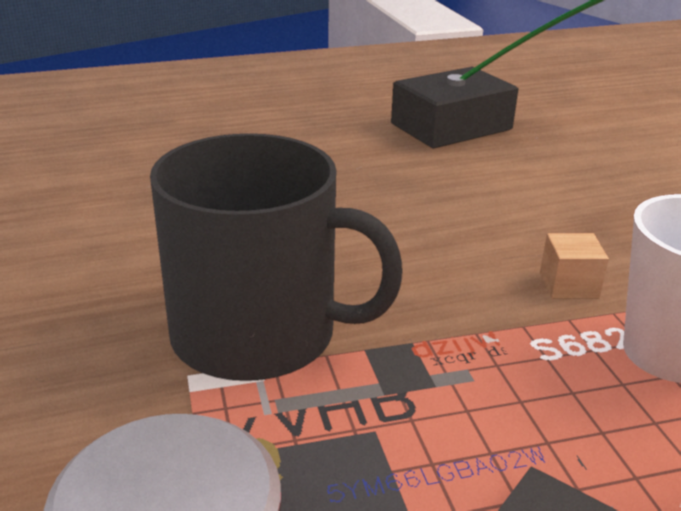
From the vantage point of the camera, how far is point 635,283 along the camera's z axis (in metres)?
0.384

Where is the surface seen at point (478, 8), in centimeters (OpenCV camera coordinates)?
(70.8, -126.6, 398.0)

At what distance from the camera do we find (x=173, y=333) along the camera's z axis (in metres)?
0.396

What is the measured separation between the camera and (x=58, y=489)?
0.282 m

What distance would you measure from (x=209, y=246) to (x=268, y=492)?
115 mm

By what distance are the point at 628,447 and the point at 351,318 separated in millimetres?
142

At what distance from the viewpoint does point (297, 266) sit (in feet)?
1.186

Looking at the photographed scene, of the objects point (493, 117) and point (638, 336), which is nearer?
point (638, 336)

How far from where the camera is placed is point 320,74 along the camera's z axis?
2.573 ft

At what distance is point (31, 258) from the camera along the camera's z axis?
481mm

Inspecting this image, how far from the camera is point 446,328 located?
1.409 ft

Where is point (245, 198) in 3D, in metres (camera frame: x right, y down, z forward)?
(-0.052, -0.031, 0.428)

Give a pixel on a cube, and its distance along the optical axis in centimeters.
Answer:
(573, 266), 44.4 centimeters

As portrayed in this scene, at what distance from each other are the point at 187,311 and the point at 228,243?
0.050 metres

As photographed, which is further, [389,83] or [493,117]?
[389,83]

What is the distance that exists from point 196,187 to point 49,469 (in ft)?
0.513

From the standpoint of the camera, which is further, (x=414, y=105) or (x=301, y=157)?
(x=414, y=105)

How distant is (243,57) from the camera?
32.49 inches
